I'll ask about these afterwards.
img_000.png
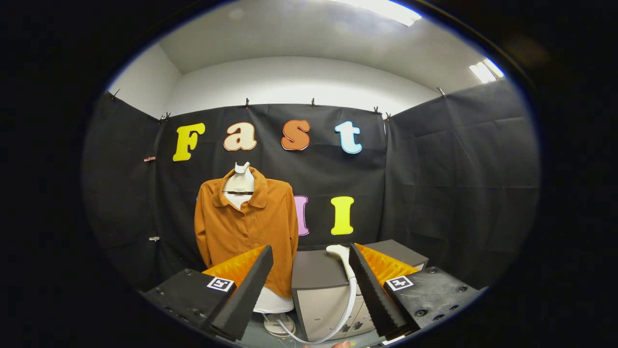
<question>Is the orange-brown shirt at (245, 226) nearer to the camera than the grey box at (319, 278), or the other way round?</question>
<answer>grey box</answer>
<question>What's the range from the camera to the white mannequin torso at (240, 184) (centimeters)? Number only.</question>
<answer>56.9</answer>
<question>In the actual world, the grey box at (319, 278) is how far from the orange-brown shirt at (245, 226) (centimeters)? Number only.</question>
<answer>34.3</answer>
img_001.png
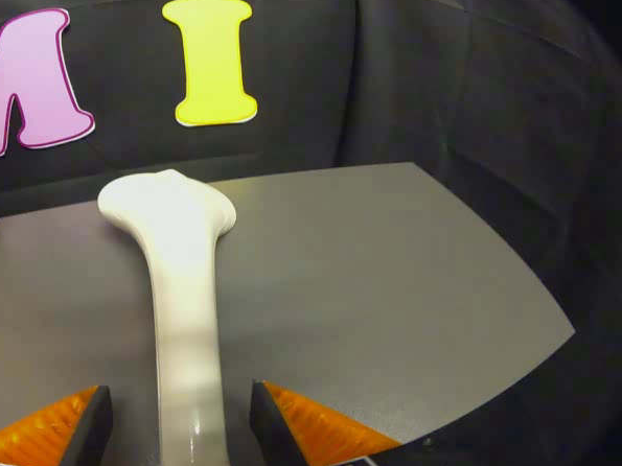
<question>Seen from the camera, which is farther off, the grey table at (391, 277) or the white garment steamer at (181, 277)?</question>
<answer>grey table</answer>
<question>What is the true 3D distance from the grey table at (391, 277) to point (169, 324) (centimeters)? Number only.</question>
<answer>18.2</answer>
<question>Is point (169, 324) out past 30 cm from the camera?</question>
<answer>No.</answer>
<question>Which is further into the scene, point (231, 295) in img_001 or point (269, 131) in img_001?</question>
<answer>point (269, 131) in img_001</answer>
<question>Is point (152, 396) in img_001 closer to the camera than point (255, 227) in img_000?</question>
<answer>Yes.</answer>
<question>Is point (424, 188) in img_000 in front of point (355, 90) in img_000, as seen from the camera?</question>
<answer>Yes.</answer>
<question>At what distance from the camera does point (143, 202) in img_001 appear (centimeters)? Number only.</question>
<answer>24.0</answer>
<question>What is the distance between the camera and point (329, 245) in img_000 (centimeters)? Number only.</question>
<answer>101.7</answer>
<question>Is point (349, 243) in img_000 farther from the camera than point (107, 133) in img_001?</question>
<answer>Yes.</answer>
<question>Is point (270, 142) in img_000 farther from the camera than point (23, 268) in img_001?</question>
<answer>Yes.</answer>
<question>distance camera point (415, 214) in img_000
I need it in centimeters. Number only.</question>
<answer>89.5</answer>
